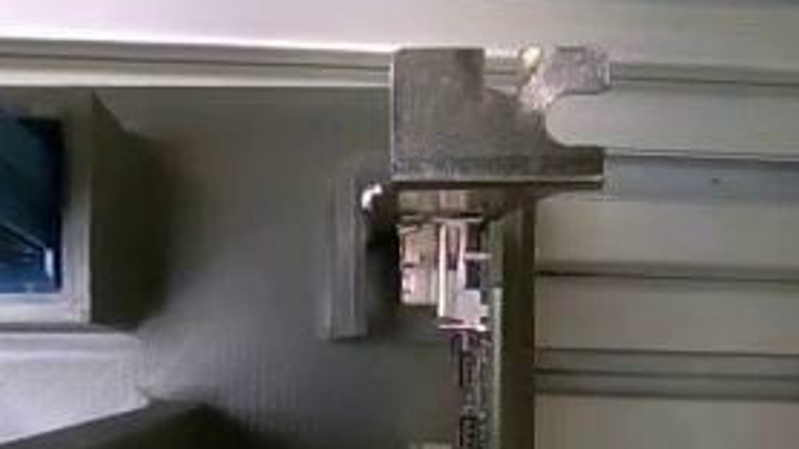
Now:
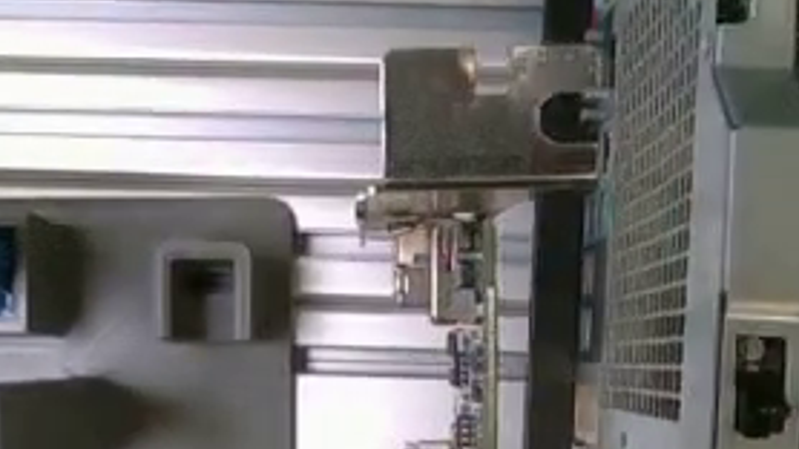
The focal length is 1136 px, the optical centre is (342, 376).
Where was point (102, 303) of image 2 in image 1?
[205, 272]
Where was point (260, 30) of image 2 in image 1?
out of view
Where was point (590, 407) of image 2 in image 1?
out of view
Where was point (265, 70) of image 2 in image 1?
out of view
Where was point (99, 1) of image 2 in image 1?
out of view
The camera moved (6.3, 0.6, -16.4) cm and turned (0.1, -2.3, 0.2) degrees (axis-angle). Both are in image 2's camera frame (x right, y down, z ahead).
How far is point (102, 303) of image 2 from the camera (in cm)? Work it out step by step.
In image 1: (205, 272)
Lens distortion: small
With the camera's turn undone = (205, 272) rotated by (-0.1, 2.3, -0.2) degrees = (251, 275)
Parallax in x = 251 - 102 = 149 px
Pixels from centre = 251 - 342 = -91 px
Depth = (focal length * move right - pixels from centre * move ahead) / parallax = (1136 * 6.3 - (-91) * (-16.4)) / 149 = (7156.8 - 1492.4) / 149 = 5664.4 / 149 = 38.0 cm
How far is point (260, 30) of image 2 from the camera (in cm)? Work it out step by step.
In image 1: out of view, so can't triangulate
Depth ~ 38.4 cm
